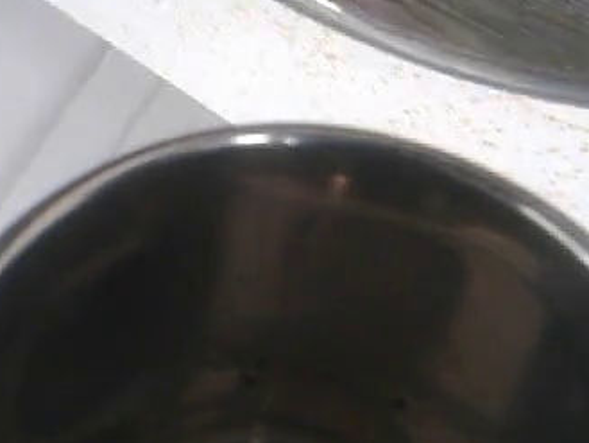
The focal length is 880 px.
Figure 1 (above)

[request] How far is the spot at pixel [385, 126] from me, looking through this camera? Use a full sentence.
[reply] The spot at pixel [385, 126] is at a depth of 380 mm.
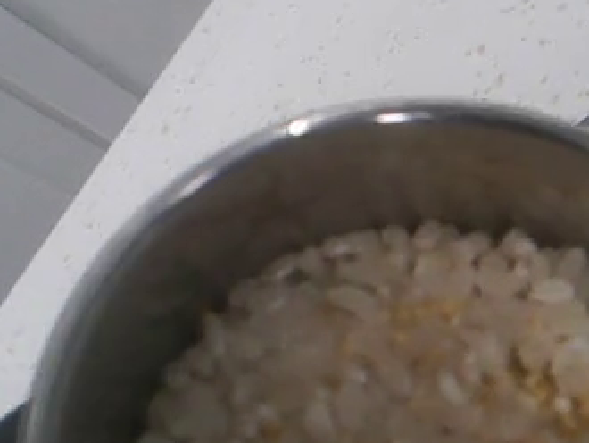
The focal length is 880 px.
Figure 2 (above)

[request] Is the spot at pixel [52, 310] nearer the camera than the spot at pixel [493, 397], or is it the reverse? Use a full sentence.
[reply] Comparing how far the spot at pixel [52, 310] and the spot at pixel [493, 397] are from the camera, the nearer is the spot at pixel [493, 397].
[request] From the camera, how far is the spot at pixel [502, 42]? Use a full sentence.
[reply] Relative to the camera, the spot at pixel [502, 42] sits at a depth of 350 mm.
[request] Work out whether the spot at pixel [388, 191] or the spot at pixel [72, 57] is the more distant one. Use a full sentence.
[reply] Comparing how far the spot at pixel [388, 191] and the spot at pixel [72, 57] are from the camera, the farther is the spot at pixel [72, 57].
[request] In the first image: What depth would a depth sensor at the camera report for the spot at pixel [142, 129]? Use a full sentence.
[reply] The range from the camera to the spot at pixel [142, 129] is 914 mm.
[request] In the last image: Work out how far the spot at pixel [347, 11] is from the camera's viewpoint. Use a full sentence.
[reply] Looking through the camera, the spot at pixel [347, 11] is about 419 mm away.
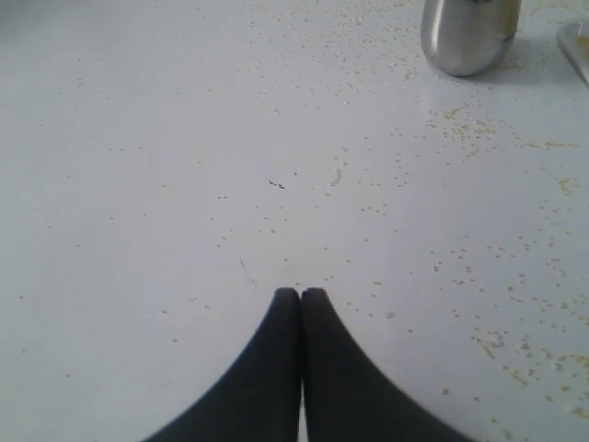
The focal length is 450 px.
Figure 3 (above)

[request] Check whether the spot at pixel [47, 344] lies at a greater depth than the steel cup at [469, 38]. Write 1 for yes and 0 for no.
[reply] 0
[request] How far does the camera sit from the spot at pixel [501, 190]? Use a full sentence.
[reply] In this image, the depth of the spot at pixel [501, 190] is roughly 300 mm.
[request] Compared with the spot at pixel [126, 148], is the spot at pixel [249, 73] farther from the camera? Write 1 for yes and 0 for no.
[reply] 1
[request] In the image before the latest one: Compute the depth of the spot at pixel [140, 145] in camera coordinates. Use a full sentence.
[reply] As far as I can tell, the spot at pixel [140, 145] is 475 mm from the camera.
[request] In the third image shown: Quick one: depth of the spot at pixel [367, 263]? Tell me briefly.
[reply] The depth of the spot at pixel [367, 263] is 273 mm.
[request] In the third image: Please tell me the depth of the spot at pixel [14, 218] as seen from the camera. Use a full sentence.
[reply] Measured from the camera, the spot at pixel [14, 218] is 333 mm away.
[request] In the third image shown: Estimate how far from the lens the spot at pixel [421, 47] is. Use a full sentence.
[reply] Along the camera's viewing axis, the spot at pixel [421, 47] is 431 mm out.
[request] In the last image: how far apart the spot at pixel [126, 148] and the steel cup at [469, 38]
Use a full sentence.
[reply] The straight-line distance between the spot at pixel [126, 148] and the steel cup at [469, 38] is 288 mm.
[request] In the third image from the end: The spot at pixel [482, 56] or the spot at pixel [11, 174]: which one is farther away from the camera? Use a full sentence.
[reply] Looking at the spot at pixel [482, 56] and the spot at pixel [11, 174], the one further back is the spot at pixel [11, 174].
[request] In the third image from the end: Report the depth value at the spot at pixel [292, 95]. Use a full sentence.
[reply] The z-distance from the camera to the spot at pixel [292, 95] is 402 mm.
